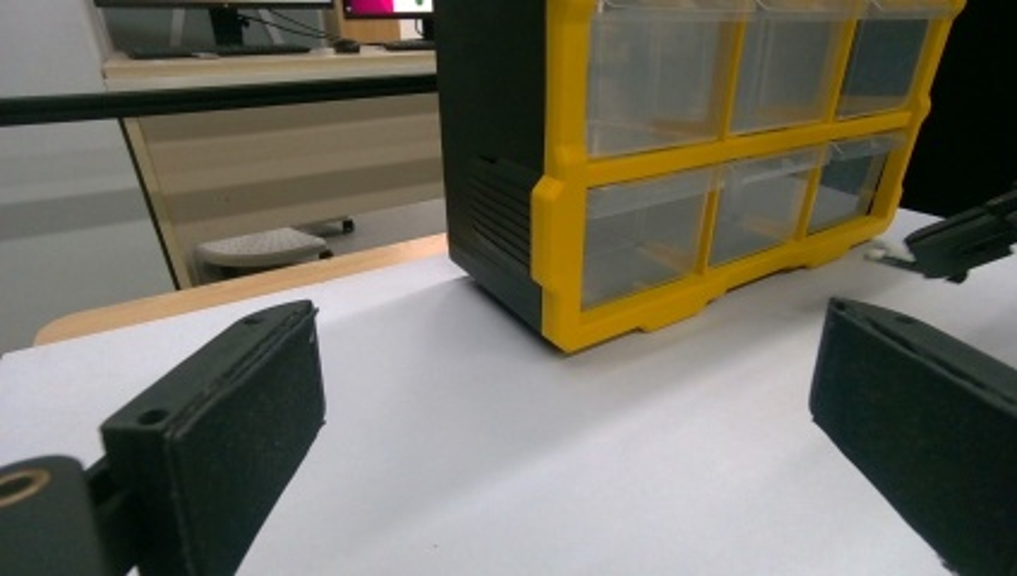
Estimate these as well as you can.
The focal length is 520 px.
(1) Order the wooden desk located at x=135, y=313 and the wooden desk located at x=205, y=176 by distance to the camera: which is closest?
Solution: wooden desk located at x=135, y=313
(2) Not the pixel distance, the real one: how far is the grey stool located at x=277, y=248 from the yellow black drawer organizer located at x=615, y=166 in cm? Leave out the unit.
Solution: 128.1
